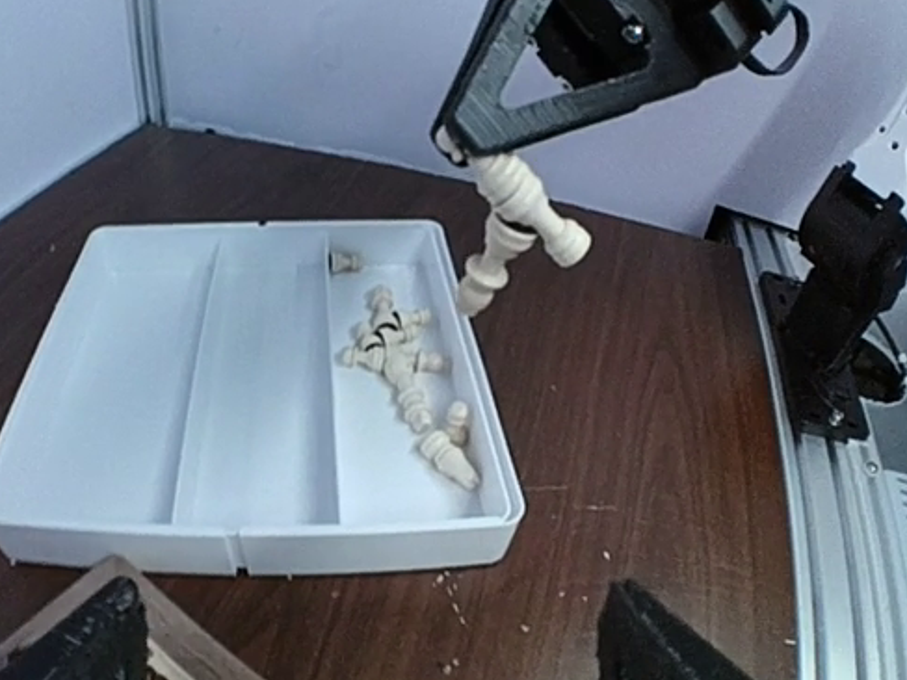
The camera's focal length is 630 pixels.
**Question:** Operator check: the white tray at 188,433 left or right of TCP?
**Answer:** I'd say left.

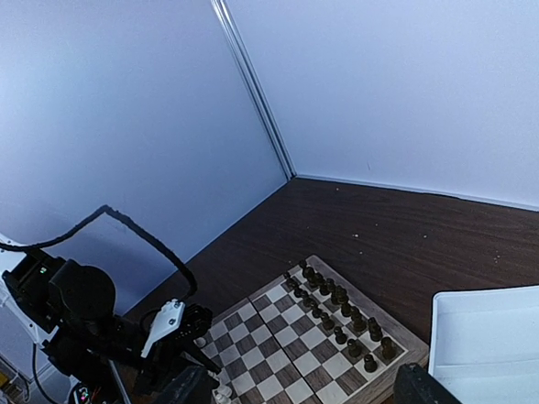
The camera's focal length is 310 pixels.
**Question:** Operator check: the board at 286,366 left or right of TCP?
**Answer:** I'd say left.

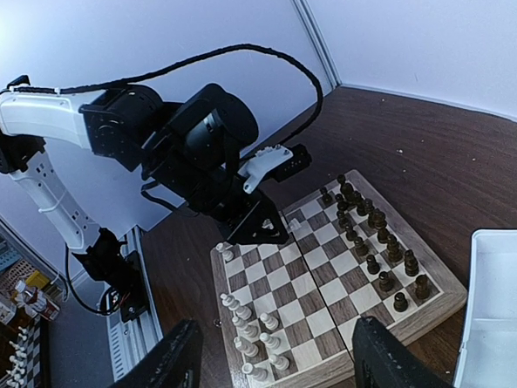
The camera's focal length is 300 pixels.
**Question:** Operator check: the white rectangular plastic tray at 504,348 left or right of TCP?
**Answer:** I'd say right.

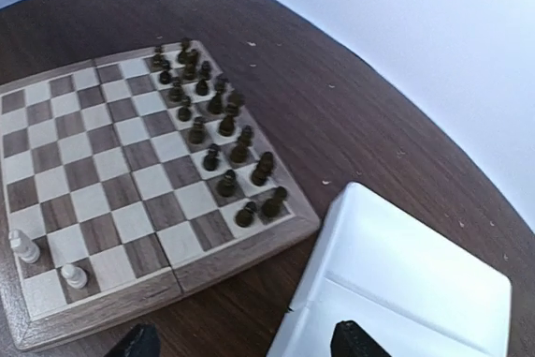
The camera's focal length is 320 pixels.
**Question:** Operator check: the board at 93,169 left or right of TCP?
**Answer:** I'd say left.

